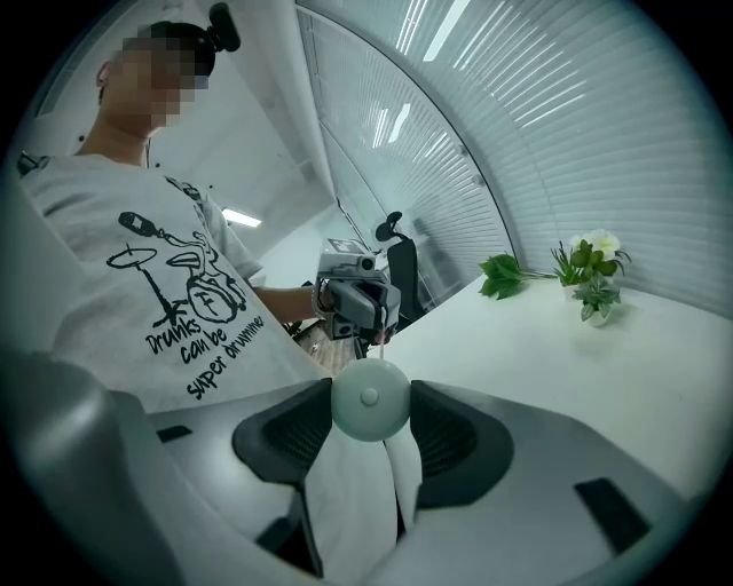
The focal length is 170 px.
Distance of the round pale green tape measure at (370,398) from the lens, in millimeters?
100 millimeters
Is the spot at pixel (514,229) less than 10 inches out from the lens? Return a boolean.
false
